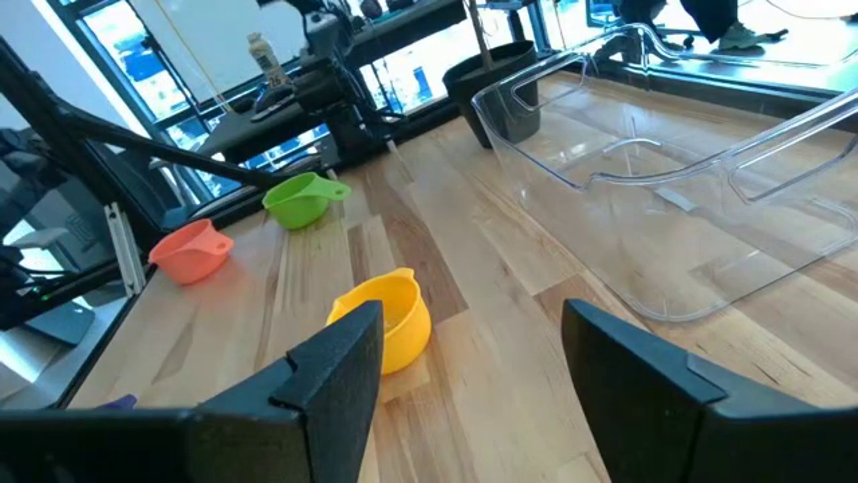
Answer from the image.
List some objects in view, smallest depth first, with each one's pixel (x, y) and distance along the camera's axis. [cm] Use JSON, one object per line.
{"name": "yellow cup", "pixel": [406, 318], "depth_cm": 28.8}
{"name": "black container", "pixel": [467, 78], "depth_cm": 50.1}
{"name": "clear plastic bin", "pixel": [543, 129], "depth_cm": 55.0}
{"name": "orange measuring cup", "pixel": [192, 252], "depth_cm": 55.1}
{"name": "green measuring cup", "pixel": [295, 203], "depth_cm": 55.1}

